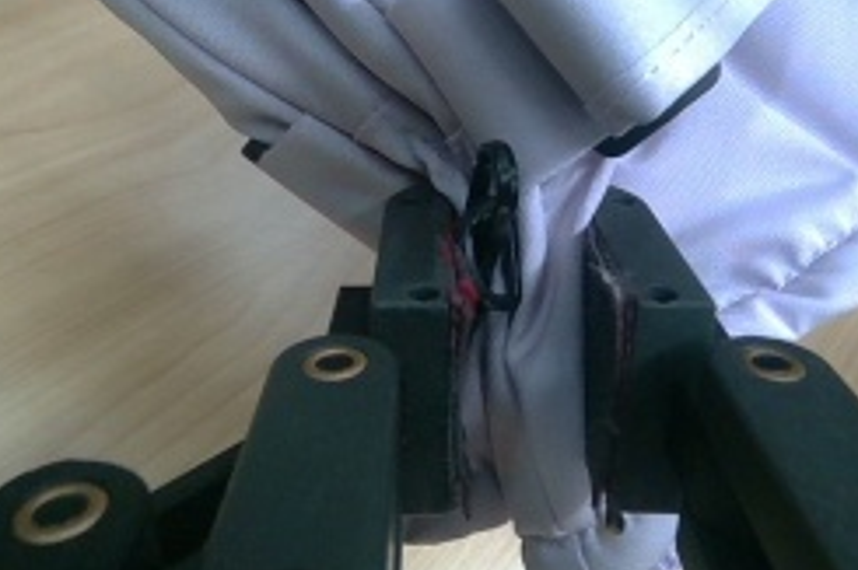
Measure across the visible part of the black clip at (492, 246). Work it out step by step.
Physical size ≈ 2.0 cm
Edge pixels: (492, 145), (492, 309)
Size in pixels = 309 − 145 = 164 px
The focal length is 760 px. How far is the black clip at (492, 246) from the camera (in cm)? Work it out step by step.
Depth = focal length × physical size / size in pixels = 760 × 2.0 / 164 = 9.3 cm
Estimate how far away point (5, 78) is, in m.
0.26
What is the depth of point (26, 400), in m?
0.20
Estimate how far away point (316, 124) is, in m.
0.10
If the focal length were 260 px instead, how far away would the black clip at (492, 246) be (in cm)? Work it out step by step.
Depth = focal length × physical size / size in pixels = 260 × 2.0 / 164 = 3.2 cm
